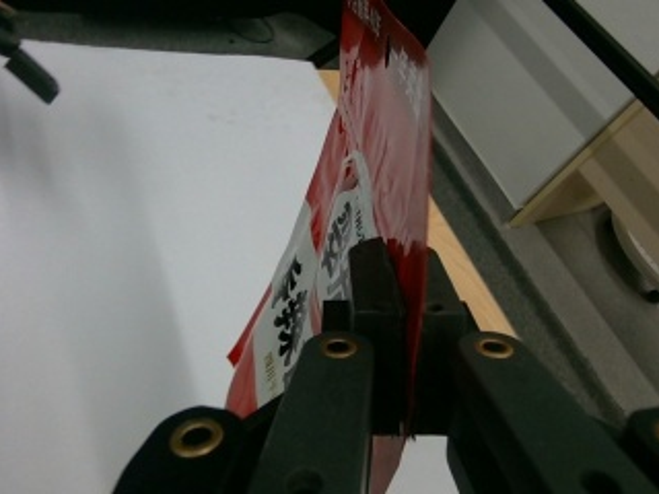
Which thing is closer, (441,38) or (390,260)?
(390,260)

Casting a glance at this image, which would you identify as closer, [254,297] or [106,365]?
[106,365]

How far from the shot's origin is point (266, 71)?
24.42 inches

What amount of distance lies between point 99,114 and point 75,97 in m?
0.031

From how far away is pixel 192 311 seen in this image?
39.0cm

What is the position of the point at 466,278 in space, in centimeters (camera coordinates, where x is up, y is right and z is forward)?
(-3.9, 17.0, 54.6)

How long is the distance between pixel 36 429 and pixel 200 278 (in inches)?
6.35

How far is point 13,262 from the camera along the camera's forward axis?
1.196 feet

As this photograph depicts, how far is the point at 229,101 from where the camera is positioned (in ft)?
1.833

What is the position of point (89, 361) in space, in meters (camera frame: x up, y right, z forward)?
(-0.086, -0.179, 0.342)

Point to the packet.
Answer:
[367,206]

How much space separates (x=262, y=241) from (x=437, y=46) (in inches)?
59.84

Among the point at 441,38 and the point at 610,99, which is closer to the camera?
the point at 610,99

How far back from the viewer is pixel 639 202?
4.003 ft

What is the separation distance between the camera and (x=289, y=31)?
1828 mm

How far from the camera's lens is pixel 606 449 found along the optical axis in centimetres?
4.9

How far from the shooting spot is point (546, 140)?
4.600 feet

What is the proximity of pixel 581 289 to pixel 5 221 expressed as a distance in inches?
64.53
